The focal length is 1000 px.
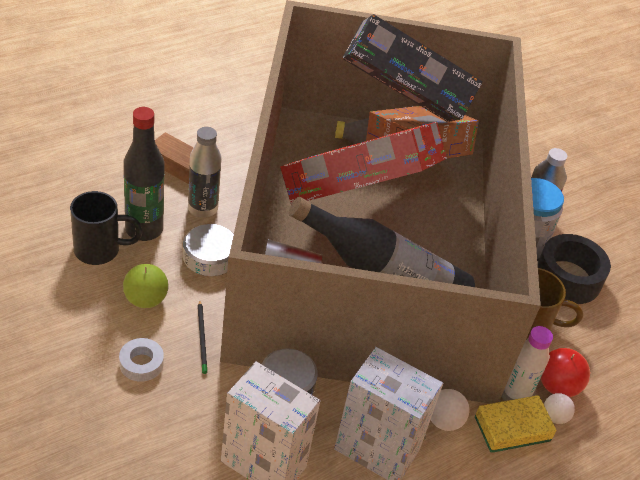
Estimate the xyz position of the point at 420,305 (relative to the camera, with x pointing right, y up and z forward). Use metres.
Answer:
(0.130, -0.085, 1.290)

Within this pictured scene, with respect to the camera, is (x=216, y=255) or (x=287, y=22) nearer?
(x=216, y=255)

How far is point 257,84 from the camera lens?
1869 millimetres

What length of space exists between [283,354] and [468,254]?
0.448 meters

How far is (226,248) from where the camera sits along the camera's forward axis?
1523mm

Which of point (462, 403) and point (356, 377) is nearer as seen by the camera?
point (356, 377)

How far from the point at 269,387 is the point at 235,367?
0.700 ft

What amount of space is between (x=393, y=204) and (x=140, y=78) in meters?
0.536

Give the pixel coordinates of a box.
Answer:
[412, 69]

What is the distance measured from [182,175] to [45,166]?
0.226 meters

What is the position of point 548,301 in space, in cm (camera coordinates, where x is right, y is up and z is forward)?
(35.2, -9.5, 153.8)

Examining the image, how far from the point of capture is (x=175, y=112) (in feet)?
5.855

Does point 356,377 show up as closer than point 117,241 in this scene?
Yes

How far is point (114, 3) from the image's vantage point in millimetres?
1994

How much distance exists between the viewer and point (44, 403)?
1336mm

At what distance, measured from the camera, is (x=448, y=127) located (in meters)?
1.608

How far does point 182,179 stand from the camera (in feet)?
5.456

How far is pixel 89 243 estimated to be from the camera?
1.481 m
